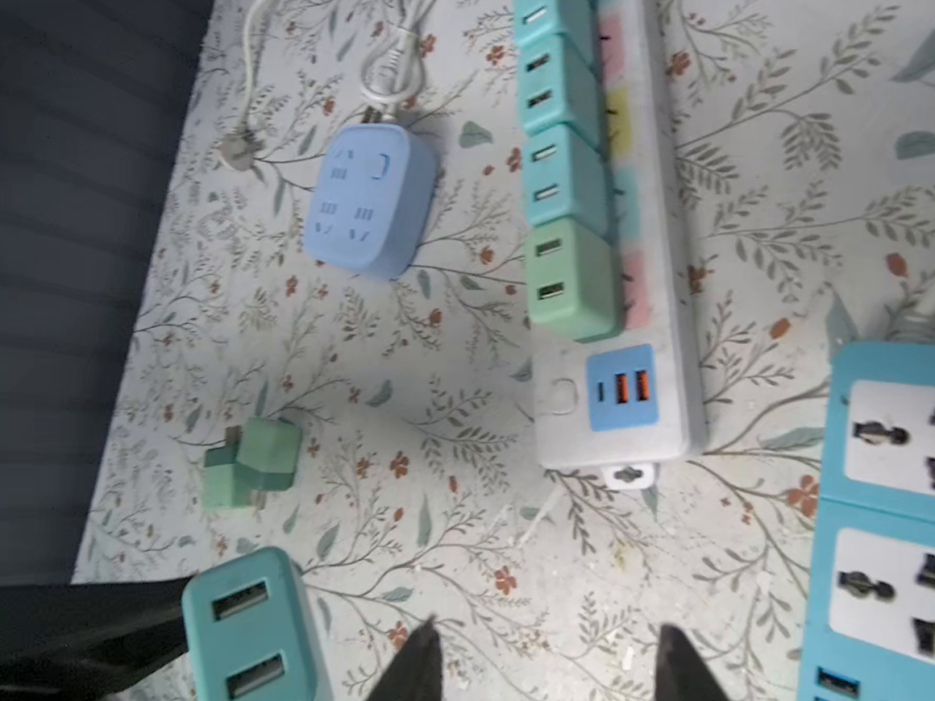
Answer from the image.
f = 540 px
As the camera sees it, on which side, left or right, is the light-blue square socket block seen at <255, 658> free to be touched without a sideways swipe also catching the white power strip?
Left
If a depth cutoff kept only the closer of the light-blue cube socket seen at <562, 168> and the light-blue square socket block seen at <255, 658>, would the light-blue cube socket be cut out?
Yes
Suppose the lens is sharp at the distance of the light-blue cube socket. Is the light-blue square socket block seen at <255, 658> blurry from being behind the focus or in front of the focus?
In front of the focus
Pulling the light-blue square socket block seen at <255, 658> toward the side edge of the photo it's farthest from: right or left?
Right
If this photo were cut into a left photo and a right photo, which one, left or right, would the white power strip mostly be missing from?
Left
